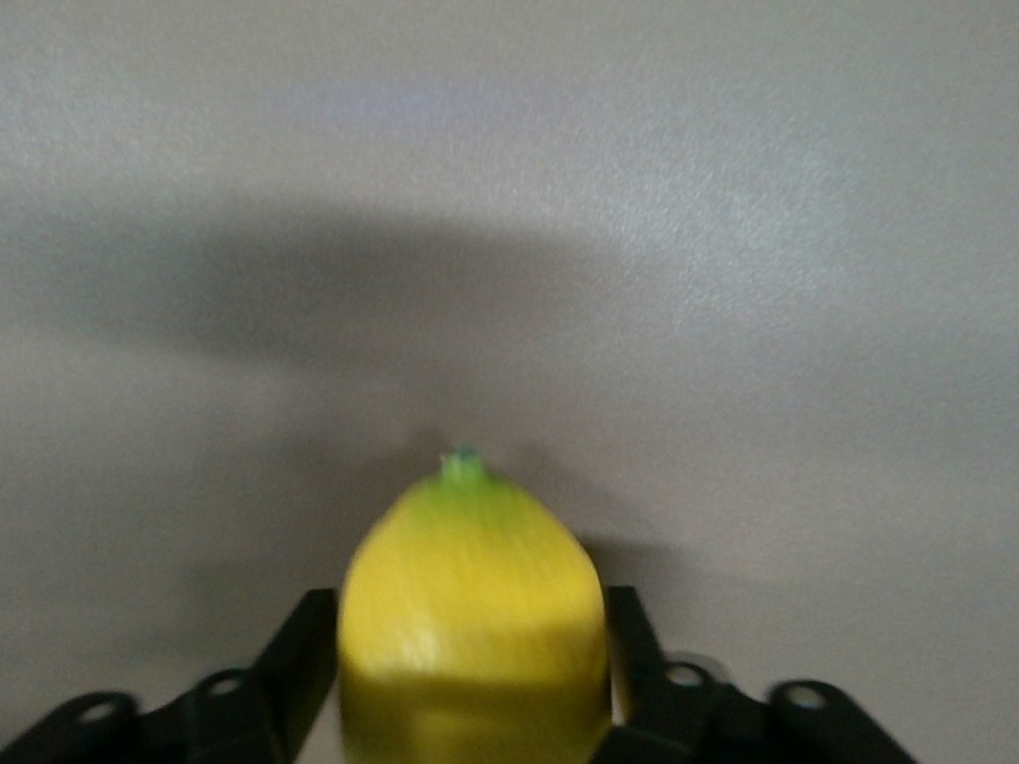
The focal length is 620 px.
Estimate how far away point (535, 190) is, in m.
0.141
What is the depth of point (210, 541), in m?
0.159
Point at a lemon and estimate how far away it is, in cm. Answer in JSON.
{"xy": [472, 635], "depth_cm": 11.2}
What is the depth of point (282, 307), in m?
0.147
